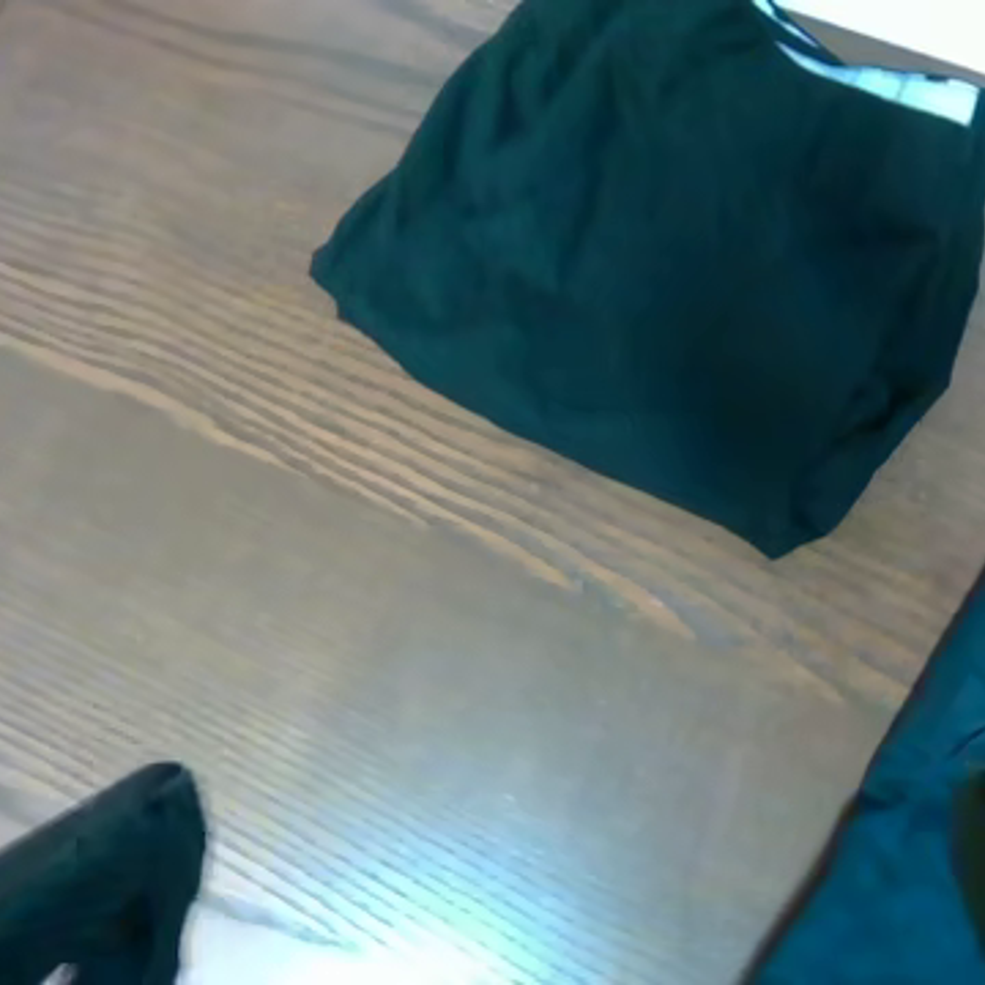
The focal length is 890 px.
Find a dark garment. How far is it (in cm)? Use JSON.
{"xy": [658, 258], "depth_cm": 43.0}
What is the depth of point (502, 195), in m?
0.431
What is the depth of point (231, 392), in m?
0.455
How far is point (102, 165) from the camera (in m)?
0.493
